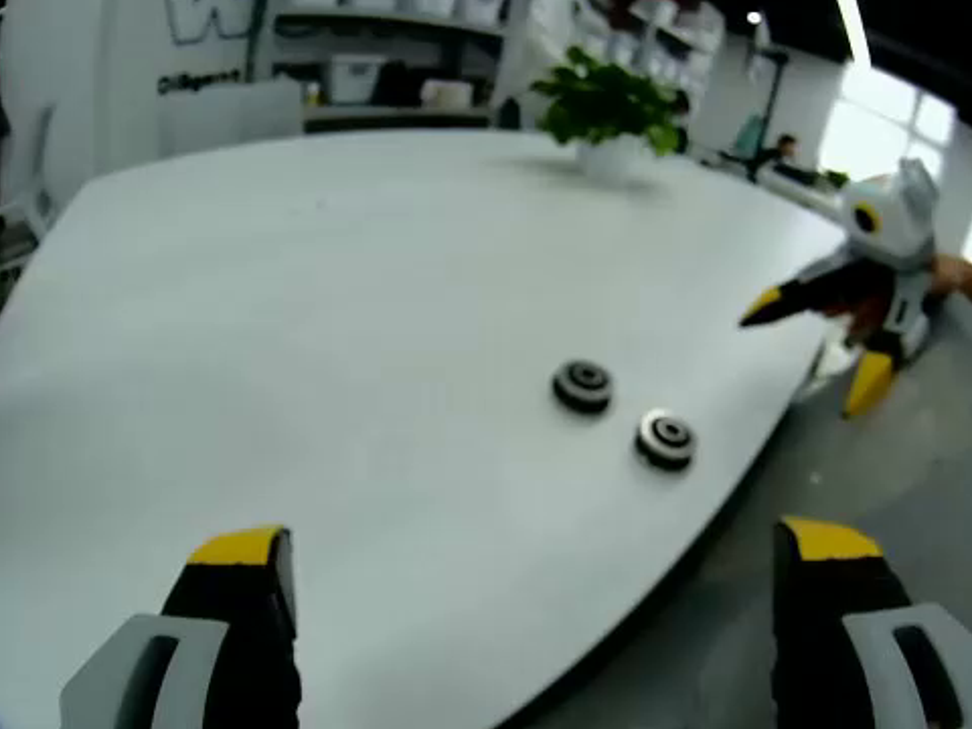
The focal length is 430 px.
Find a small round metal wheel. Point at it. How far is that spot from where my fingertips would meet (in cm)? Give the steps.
Where the fingertips would meet: at (536, 531), depth ~ 11.6 cm
Small round metal wheel: at (584, 387), depth ~ 28.7 cm
Forward = object depth - fingertip depth = 28.7 - 11.6 = 17.1 cm
Right of the fingertips ~ 3.7 cm
Down from the fingertips ~ -2.0 cm
Distance = sqrt(forward**2 + right**2 + down**2) = sqrt(17.1**2 + 3.7**2 + (-2.0)**2) = 17.6 cm
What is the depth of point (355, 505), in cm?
20.5
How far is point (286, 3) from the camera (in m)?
1.273
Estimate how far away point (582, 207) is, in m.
0.646
